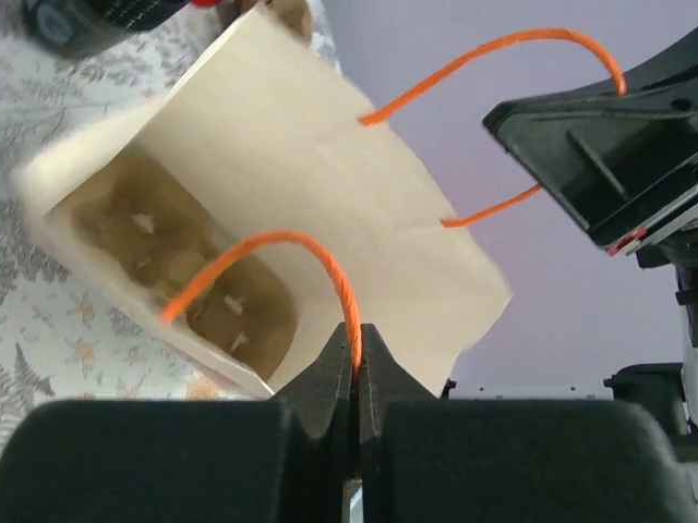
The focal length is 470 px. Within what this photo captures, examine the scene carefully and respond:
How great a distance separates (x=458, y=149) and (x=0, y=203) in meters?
0.700

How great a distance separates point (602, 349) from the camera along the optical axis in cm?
81.3

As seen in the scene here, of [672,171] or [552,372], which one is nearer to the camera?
[672,171]

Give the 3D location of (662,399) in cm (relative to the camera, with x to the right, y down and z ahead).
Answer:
(33.5, 14.7, 48.3)

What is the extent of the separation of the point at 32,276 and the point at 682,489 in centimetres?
44.0

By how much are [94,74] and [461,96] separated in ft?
1.960

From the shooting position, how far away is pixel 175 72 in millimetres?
538

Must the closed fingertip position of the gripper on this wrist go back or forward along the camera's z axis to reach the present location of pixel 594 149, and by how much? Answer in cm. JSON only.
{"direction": "forward", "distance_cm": 5.5}

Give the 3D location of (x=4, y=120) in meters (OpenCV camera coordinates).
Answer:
(-0.276, -0.113, 0.384)

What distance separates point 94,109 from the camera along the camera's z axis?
0.448m

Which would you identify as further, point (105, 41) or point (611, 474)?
point (105, 41)

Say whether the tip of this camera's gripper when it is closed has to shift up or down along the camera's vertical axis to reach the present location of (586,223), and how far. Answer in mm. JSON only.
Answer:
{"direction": "up", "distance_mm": 38}

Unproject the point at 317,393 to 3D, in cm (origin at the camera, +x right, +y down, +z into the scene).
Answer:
(-0.6, 2.4, 8.6)

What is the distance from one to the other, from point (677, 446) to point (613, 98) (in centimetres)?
43.3

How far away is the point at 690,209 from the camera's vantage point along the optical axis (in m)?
0.209

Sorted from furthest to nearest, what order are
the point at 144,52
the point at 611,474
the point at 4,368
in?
the point at 144,52 → the point at 4,368 → the point at 611,474

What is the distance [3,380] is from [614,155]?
42.0 centimetres

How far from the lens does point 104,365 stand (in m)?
0.407

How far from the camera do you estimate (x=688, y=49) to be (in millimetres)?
206

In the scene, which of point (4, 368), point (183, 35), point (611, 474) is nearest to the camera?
point (611, 474)

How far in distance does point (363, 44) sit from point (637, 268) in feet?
2.097

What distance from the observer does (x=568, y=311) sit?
827mm

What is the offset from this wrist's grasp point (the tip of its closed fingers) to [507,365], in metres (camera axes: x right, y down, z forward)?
(0.311, 0.185, 0.763)

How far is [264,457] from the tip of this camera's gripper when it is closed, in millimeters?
118

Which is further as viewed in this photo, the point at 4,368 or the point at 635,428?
the point at 4,368

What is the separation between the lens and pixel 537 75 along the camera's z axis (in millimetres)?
766

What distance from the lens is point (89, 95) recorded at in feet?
1.466
